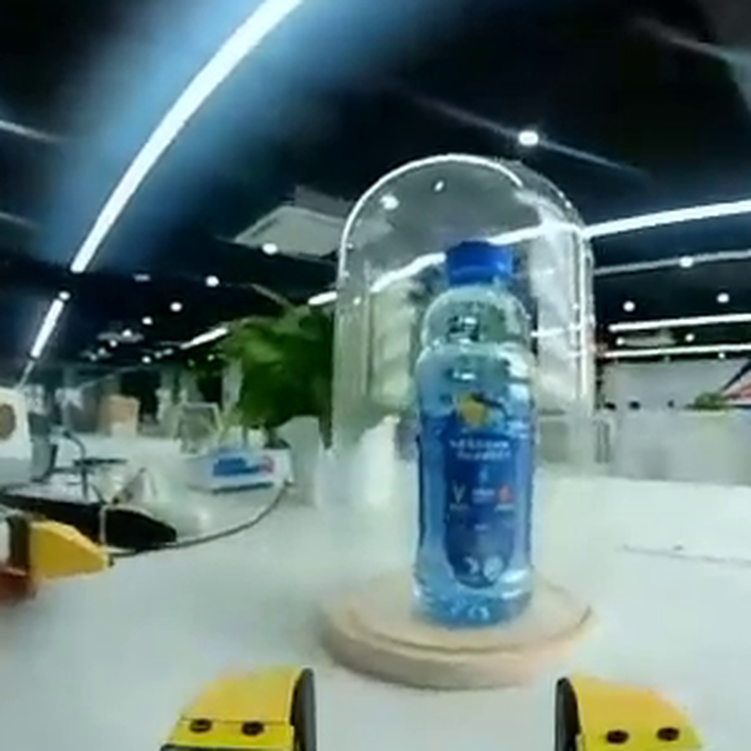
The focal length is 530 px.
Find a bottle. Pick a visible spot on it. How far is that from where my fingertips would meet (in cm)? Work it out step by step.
Where the fingertips would meet: pixel (481, 637), depth: about 12.8 cm
Bottle: pixel (475, 365), depth: about 26.6 cm
Ahead = object depth - fingertip depth = 26.6 - 12.8 = 13.8 cm
Right of the fingertips: about 0.8 cm
Down from the fingertips: about -8.3 cm
Distance = sqrt(ahead^2 + right^2 + down^2) = sqrt(13.8^2 + 0.8^2 + (-8.3)^2) = 16.1 cm
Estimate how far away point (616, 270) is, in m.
4.85
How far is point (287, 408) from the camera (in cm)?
69.2
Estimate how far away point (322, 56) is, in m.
2.36
